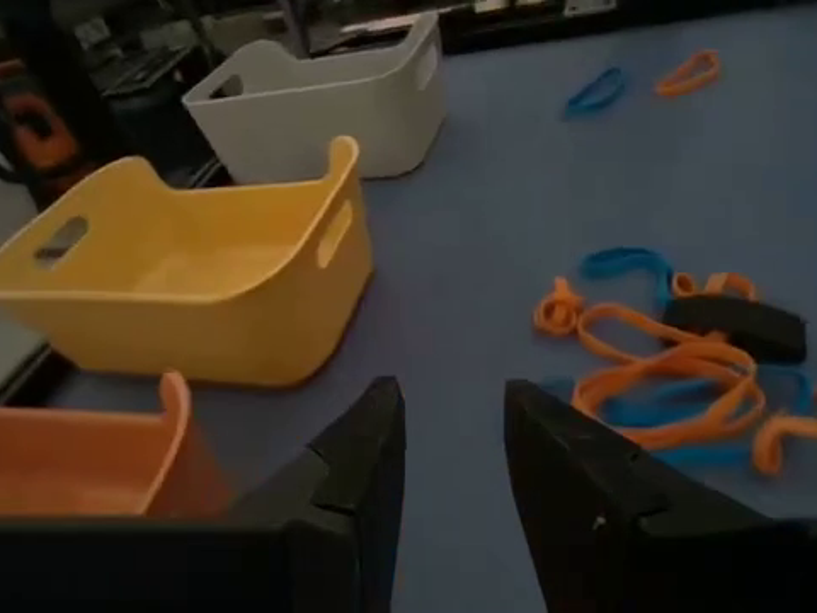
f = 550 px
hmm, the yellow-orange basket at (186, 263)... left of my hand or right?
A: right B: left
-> B
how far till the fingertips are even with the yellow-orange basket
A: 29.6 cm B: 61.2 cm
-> A
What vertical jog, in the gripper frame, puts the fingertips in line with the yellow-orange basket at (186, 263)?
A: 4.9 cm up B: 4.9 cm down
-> B
